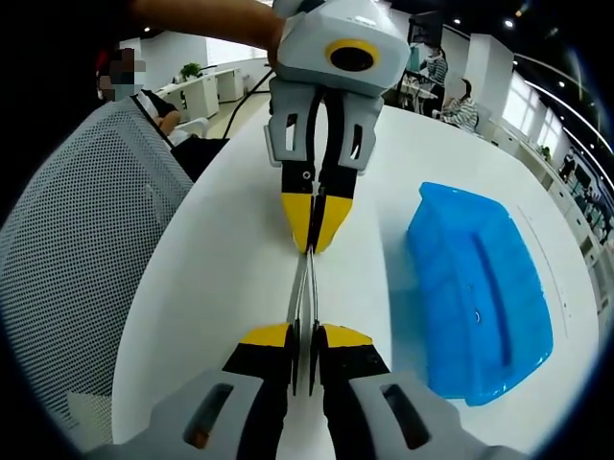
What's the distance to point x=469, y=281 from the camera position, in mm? 142 mm
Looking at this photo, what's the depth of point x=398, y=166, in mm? 264 mm
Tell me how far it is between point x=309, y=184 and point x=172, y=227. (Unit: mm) 147 mm
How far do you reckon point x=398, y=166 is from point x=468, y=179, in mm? 155 mm
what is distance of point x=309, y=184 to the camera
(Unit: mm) 133 mm
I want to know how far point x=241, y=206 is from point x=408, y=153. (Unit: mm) 281 mm
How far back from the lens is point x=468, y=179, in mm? 269 mm
